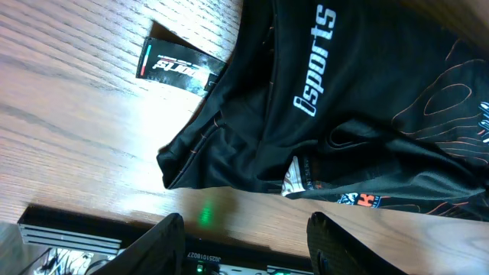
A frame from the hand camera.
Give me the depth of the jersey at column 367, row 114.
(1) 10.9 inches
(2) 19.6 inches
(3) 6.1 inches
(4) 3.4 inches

(3) 6.1 inches

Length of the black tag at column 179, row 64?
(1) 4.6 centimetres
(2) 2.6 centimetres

(1) 4.6 centimetres

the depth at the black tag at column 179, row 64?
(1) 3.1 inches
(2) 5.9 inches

(2) 5.9 inches

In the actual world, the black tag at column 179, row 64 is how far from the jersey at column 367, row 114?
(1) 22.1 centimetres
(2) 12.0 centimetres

(2) 12.0 centimetres

